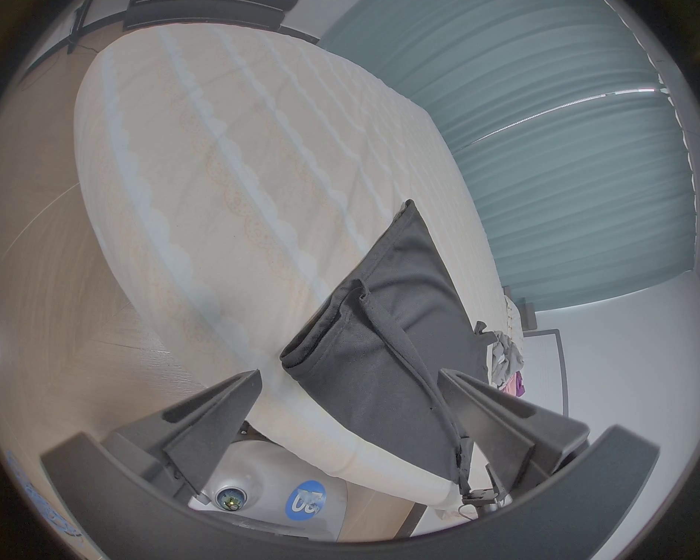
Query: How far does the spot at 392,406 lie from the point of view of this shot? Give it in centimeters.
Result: Approximately 18.6 cm.
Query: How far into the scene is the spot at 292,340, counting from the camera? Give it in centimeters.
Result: It's about 13.7 cm away.
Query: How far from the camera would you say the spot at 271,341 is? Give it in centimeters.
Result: The camera is 12.7 cm from the spot at 271,341.
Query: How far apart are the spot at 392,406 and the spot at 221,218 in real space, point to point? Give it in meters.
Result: approx 0.239 m
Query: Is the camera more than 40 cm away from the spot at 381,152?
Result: no
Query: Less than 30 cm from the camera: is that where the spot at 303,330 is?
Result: yes
